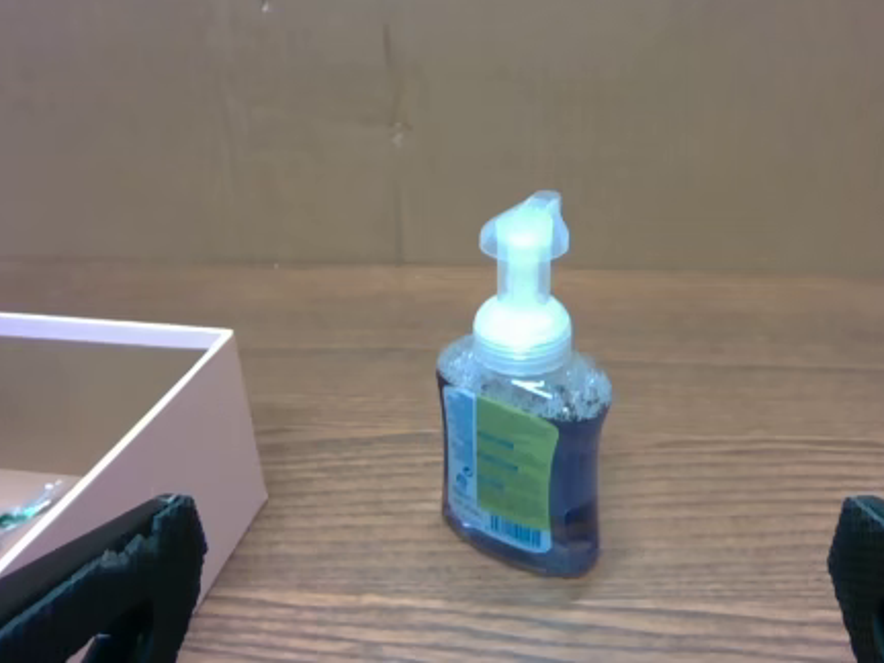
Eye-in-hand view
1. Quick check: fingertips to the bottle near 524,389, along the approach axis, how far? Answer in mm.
163 millimeters.
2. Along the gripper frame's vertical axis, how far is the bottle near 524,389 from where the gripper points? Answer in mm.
Down 80 millimeters.
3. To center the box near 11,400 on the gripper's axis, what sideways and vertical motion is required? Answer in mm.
Left 262 millimeters and down 124 millimeters.
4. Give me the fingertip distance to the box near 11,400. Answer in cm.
36.2 centimeters.
